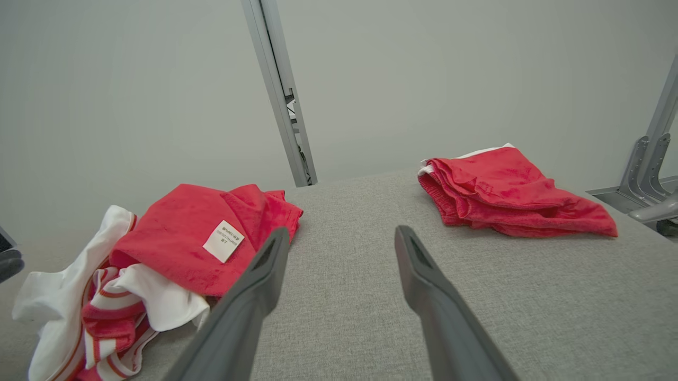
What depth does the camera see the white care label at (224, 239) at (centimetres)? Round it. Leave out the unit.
24

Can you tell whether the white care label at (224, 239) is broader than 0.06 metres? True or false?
False.

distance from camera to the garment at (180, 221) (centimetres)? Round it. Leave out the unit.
25

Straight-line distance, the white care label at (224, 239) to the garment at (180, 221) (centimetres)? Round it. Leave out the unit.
5

